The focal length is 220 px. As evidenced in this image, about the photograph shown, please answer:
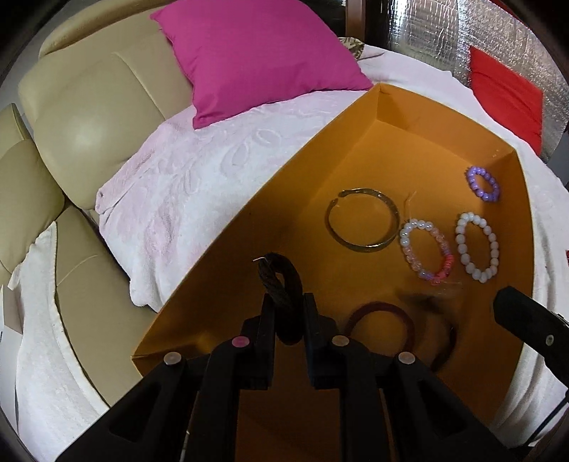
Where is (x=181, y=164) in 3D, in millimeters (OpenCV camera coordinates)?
(-137, -105, 254)

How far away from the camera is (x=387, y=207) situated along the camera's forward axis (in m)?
0.174

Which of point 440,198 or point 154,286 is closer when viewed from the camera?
point 440,198

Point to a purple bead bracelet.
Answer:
(483, 183)

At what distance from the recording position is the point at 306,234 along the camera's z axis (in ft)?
0.571

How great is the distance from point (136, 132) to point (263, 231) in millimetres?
335

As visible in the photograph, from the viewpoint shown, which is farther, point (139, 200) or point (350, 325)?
point (139, 200)

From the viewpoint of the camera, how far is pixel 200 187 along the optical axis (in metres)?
0.225

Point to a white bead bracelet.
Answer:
(476,245)

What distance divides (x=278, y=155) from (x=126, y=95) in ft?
1.068

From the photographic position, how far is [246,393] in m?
0.120

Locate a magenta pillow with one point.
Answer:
(256, 53)

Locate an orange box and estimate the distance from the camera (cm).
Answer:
[270, 199], 14.1 cm

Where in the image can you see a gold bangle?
[363, 220]

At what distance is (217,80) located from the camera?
258 mm

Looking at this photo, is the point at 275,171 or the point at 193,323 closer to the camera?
the point at 193,323

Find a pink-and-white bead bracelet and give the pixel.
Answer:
[426,250]

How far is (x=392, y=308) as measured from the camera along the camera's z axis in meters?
0.134

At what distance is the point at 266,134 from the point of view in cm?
26.2

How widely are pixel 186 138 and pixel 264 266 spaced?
0.283 m

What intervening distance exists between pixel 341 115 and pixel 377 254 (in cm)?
12.3

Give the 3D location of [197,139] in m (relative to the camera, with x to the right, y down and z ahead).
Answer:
(-0.130, -0.157, 0.282)

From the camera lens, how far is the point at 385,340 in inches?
4.93
